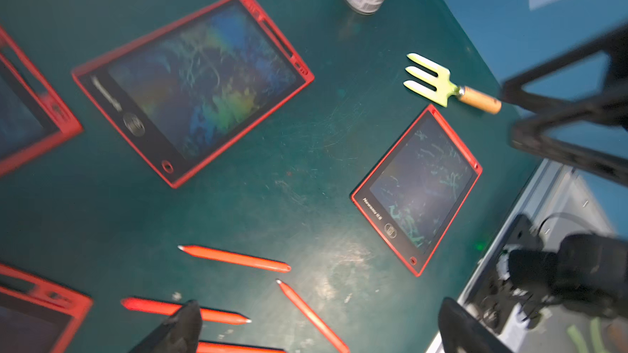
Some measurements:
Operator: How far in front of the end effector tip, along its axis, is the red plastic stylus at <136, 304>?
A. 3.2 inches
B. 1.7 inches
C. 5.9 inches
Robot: A
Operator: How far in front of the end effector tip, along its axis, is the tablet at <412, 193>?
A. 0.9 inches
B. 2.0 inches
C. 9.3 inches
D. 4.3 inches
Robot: C
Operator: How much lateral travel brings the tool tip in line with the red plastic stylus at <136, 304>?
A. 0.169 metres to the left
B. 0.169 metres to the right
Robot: A
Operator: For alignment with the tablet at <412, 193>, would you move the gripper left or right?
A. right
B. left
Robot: A
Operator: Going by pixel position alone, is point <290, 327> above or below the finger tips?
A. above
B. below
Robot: B
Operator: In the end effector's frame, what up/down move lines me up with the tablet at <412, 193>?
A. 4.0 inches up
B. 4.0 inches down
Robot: B
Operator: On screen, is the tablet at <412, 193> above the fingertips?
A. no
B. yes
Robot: B
